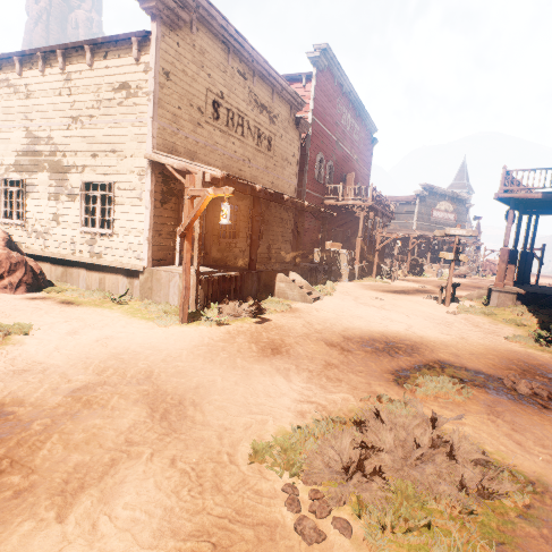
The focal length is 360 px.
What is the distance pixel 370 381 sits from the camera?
230 inches

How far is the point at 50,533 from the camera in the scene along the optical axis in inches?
101

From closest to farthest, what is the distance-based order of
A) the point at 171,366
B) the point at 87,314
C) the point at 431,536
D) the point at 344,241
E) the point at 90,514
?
the point at 431,536, the point at 90,514, the point at 171,366, the point at 87,314, the point at 344,241

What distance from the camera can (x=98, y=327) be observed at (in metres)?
7.85

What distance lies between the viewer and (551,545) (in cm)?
254

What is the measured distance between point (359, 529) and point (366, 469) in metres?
0.52

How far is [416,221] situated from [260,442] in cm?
3603

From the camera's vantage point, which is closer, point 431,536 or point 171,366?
point 431,536

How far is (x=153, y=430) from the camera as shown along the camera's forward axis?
398 centimetres

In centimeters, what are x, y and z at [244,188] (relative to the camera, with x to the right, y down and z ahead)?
(-89, -256, 1085)

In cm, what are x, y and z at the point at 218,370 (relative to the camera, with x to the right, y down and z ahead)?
(-90, 151, 583)

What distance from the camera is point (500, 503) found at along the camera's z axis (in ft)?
9.83

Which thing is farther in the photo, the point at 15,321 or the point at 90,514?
the point at 15,321

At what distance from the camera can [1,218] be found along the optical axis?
44.0ft

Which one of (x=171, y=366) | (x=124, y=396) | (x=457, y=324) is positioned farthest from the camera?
(x=457, y=324)

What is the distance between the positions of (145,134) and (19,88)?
222 inches

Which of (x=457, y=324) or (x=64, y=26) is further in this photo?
(x=64, y=26)

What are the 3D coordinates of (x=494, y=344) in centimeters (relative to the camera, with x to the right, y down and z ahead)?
(570, 176, 900)

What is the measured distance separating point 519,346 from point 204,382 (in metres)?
8.19

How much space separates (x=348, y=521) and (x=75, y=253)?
38.5ft

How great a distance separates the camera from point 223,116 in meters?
13.0

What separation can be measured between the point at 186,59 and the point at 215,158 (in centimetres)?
295

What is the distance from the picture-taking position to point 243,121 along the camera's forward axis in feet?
46.3
